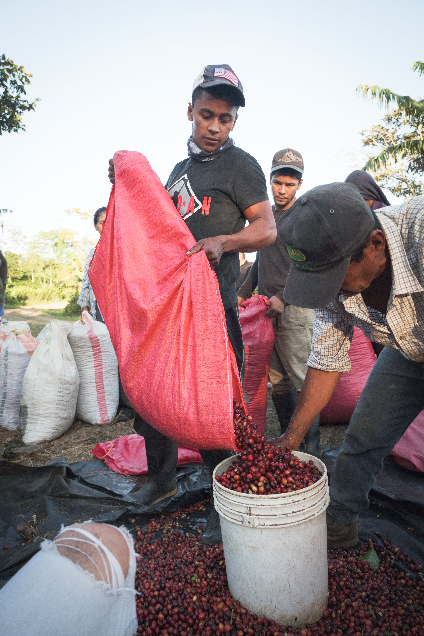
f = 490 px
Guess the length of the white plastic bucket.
0.44 meters
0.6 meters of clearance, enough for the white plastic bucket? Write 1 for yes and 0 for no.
1
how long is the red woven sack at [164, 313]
0.84 meters
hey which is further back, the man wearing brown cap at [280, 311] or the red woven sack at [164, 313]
The man wearing brown cap
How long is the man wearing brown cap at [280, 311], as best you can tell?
1.44 meters
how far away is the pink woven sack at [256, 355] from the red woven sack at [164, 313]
1.03 meters
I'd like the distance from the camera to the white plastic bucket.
1.19 meters
